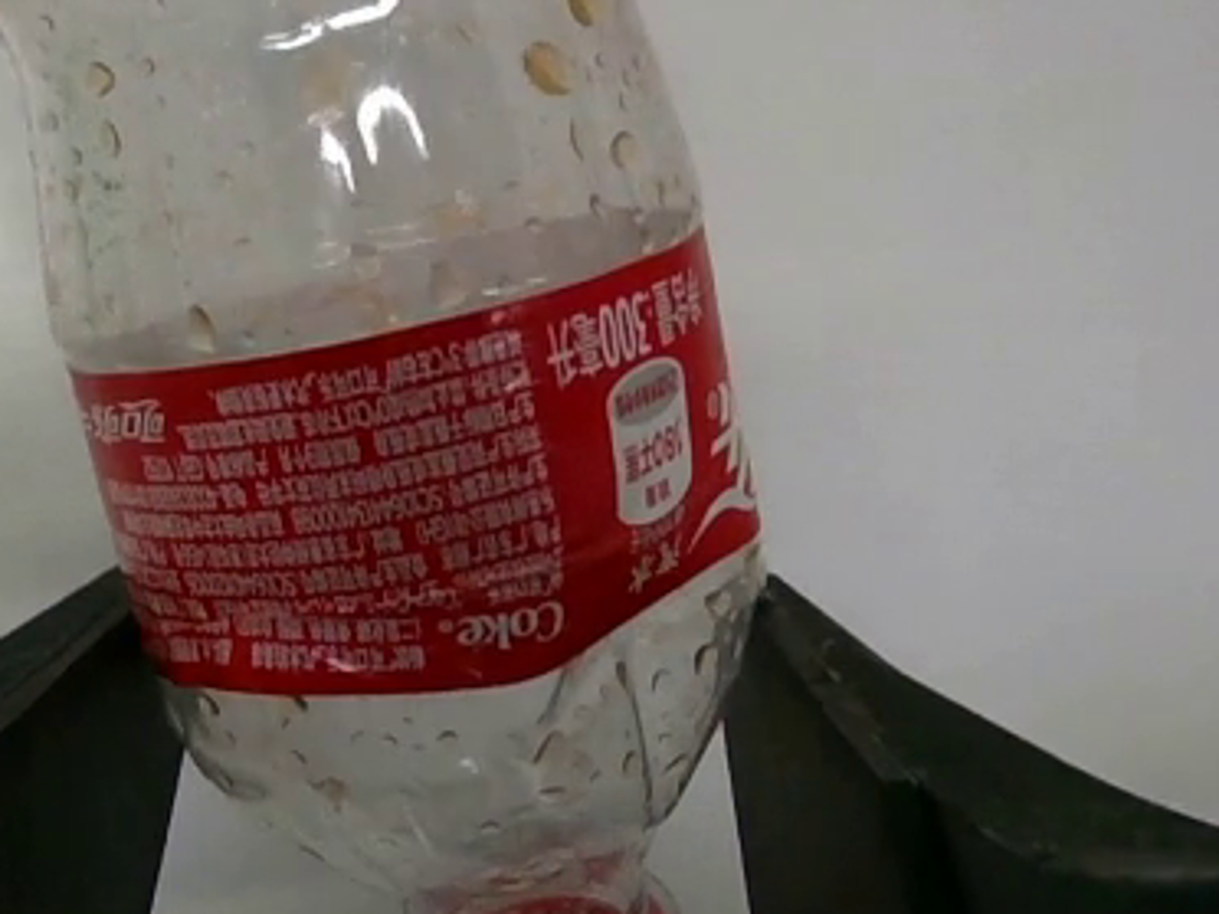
how wide would u say the red label is
Reply in plain English.
2.9 centimetres
What's the end-to-end length of the red label? Reply in plain English.
5.6 centimetres or so.
Report the depth value at the red label. Reply in plain English.
The depth is 10.0 centimetres.
